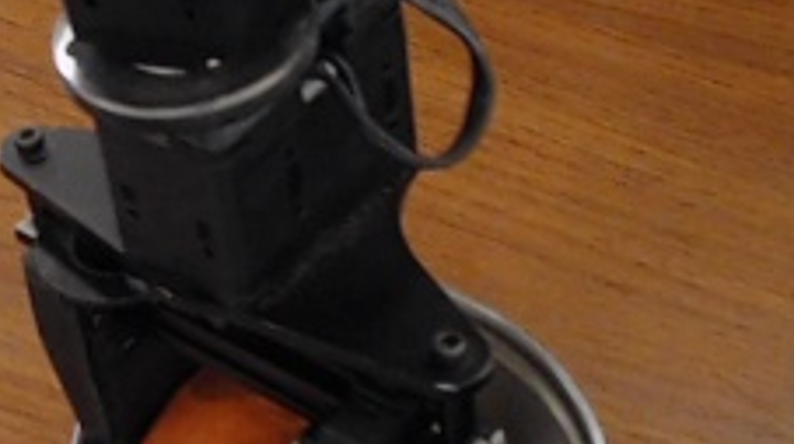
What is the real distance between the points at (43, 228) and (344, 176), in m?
0.066
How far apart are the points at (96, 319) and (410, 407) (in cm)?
6.5
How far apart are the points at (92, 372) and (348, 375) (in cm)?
5.5
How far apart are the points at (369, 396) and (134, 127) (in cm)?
6.0
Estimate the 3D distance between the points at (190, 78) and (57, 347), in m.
0.090
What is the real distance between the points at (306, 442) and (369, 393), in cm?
1.3
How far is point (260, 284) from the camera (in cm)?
33.6
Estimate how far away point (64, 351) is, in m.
0.380
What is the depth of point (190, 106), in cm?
30.4
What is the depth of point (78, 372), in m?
0.382
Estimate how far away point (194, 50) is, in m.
0.306
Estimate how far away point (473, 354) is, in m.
0.319
